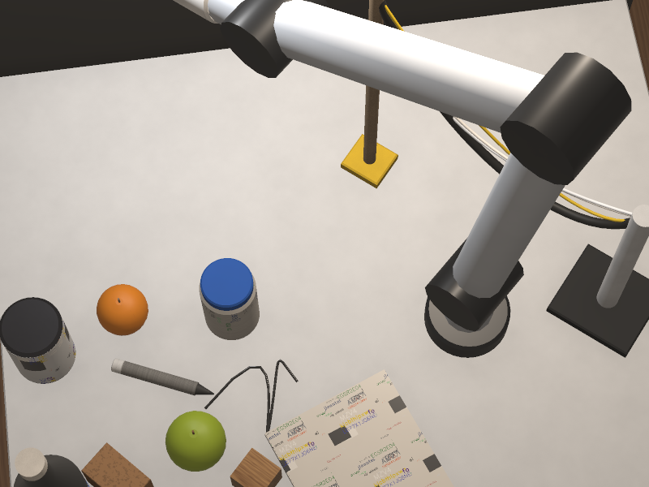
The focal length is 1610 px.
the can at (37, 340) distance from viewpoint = 185 centimetres.
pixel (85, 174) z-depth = 205 centimetres.
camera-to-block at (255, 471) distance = 186 centimetres.
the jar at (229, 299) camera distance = 186 centimetres.
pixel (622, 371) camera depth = 195 centimetres.
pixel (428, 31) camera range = 213 centimetres.
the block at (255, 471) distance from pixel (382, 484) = 15 centimetres.
